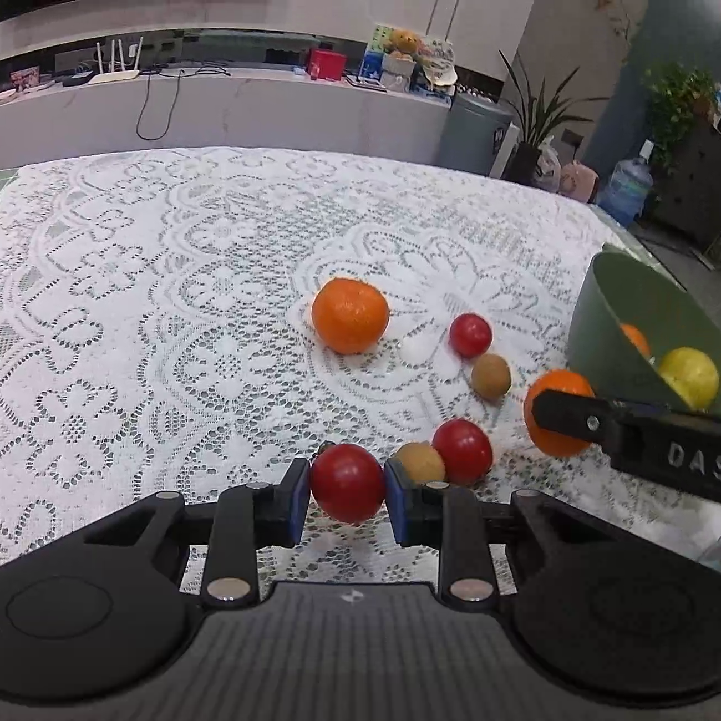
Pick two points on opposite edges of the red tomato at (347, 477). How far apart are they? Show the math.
Physical size ≈ 2.9 cm
Opposite edges: (347, 443), (347, 523)
Size in pixels = 523 − 443 = 80 px
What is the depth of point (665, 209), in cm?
208.3
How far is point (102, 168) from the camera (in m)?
0.376
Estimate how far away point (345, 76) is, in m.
1.476
